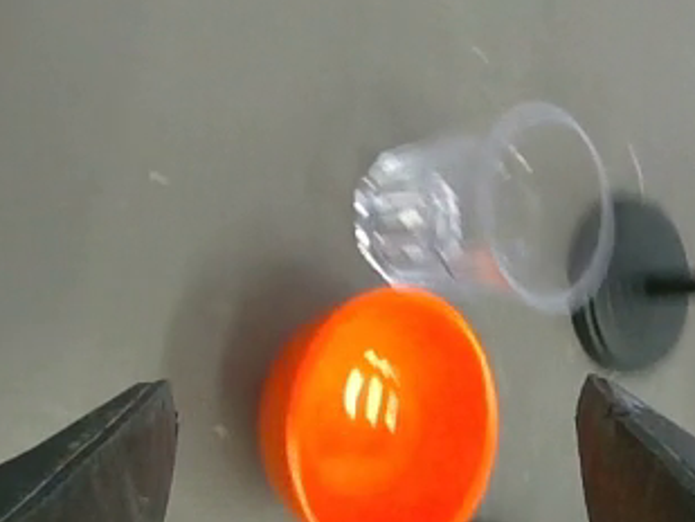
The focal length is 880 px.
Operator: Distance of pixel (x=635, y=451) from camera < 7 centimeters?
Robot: no
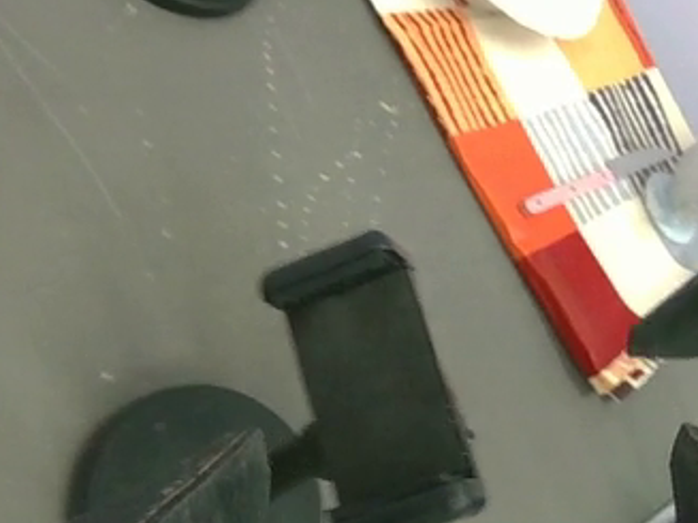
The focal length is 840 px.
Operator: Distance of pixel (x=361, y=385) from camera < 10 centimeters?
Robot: no
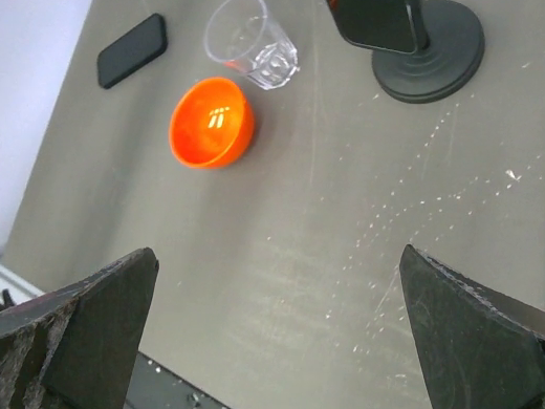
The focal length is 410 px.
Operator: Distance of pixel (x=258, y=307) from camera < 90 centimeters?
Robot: yes
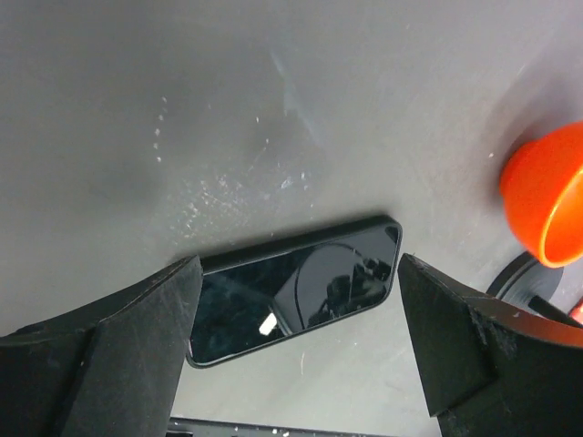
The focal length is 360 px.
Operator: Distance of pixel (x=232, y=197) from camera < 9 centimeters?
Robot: no
